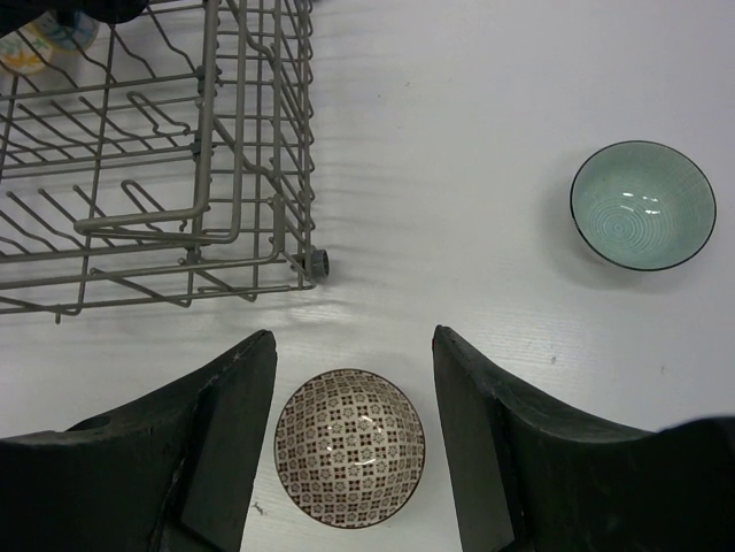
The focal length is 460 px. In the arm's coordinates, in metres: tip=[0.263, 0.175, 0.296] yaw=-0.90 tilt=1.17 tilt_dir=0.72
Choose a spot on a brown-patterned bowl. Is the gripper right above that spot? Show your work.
Brown-patterned bowl: pixel (350, 451)
Going straight down, the gripper lands at: (401, 387)
Offset right in the picture ≈ -0.044 m
Offset up in the picture ≈ -0.054 m
Picture right, in the arm's axes = (cos(yaw), sin(yaw)) = (cos(-0.90), sin(-0.90)) = (0.622, -0.783)
Picture up, in the arm's axes = (-sin(yaw), cos(yaw)) = (0.783, 0.622)
Move = offset right · picture right + offset up · picture up = -0.044 · (0.622, -0.783) + (-0.054) · (0.783, 0.622) = (-0.070, 0.001) m
New position = tip + move = (0.263, 0.175) + (-0.070, 0.001) = (0.193, 0.176) m
Length of the move = √((-0.070)² + 0.001²) = 0.070 m
Lined up (within 0.02 m)? 0.070 ≥ 0.02, so no
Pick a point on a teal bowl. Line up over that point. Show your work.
Teal bowl: pixel (644, 209)
Going straight down, the gripper lands at: (401, 387)
Offset right in the picture ≈ 0.222 m
Offset up in the picture ≈ 0.147 m
Picture right, in the arm's axes = (cos(yaw), sin(yaw)) = (cos(-0.90), sin(-0.90)) = (0.622, -0.783)
Picture up, in the arm's axes = (-sin(yaw), cos(yaw)) = (0.783, 0.622)
Move = offset right · picture right + offset up · picture up = 0.222 · (0.622, -0.783) + 0.147 · (0.783, 0.622) = (0.253, -0.082) m
New position = tip + move = (0.263, 0.175) + (0.253, -0.082) = (0.516, 0.093) m
Length of the move = √(0.253² + (-0.082)²) = 0.266 m
Lined up to begin with (within 0.02 m)? 0.266 ≥ 0.02, so no
